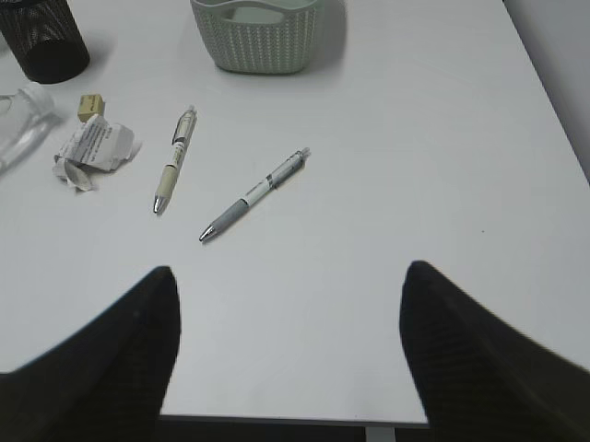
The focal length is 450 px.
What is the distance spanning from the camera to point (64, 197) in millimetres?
425

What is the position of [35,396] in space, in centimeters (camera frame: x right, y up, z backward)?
(-3.8, -2.8, -6.6)

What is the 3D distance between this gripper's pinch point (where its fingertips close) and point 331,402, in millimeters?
221

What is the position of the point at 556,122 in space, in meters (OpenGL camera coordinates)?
(0.271, 0.086, -0.476)

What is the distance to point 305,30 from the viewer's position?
1.589 ft

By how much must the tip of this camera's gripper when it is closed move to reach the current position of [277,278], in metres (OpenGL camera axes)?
(-0.014, -0.036, -0.248)

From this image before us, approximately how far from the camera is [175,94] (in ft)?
1.686

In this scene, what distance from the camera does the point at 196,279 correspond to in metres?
0.370

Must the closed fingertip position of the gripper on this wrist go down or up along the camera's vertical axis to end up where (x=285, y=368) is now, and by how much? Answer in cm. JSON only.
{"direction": "down", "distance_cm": 9.3}

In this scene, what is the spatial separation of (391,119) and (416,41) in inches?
5.84

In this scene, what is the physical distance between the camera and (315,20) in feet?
1.597

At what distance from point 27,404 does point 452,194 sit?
40.1 centimetres

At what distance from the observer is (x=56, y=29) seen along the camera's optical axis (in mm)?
503

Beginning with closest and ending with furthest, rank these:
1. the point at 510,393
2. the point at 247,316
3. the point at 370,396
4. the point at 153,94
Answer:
the point at 510,393 → the point at 370,396 → the point at 247,316 → the point at 153,94

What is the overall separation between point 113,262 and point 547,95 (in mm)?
477

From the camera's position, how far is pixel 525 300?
355 mm

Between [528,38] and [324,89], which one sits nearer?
[324,89]

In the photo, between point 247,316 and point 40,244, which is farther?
point 40,244

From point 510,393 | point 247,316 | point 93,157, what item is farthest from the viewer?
point 93,157

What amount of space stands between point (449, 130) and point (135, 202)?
321 mm

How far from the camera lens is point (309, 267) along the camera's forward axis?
0.375 metres

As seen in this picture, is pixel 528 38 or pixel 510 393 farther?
pixel 528 38

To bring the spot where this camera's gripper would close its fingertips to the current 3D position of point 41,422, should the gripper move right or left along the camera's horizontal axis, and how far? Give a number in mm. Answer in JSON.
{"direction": "left", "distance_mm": 32}

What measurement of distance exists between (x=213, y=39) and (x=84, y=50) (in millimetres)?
170

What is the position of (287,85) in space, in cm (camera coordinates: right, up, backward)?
(-1.1, 13.7, -52.3)

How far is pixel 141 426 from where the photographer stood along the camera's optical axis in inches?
3.71

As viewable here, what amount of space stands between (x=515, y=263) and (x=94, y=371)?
36.9 centimetres
